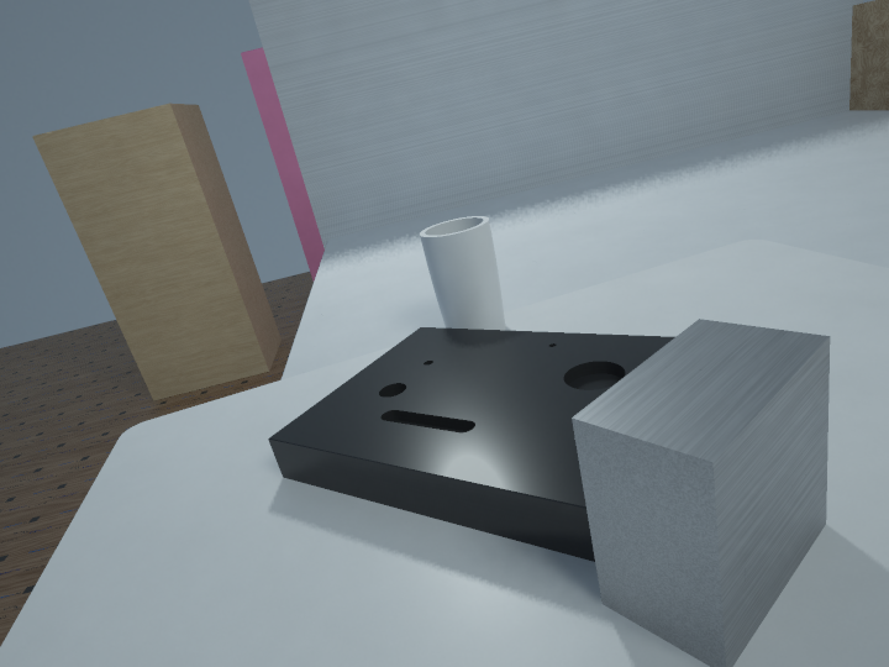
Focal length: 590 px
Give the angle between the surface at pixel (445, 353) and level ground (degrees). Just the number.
0
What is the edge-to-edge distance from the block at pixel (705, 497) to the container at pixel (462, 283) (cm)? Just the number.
23.4
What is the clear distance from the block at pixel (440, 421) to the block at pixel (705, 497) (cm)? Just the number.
1.3
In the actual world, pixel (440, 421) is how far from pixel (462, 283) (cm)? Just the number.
15.9
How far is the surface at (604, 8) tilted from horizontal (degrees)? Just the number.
90
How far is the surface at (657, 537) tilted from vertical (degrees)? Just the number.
0
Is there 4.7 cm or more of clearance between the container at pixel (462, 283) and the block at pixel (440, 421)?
Nope.
